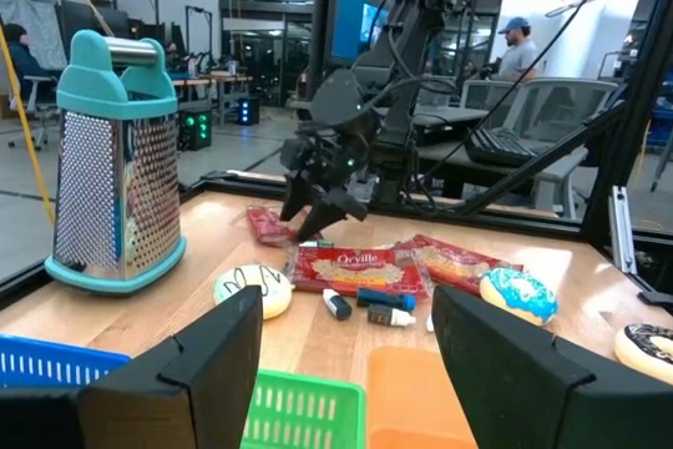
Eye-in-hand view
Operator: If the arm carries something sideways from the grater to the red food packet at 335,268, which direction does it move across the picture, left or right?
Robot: Right
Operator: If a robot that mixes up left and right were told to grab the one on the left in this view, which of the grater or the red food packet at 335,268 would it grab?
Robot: The red food packet
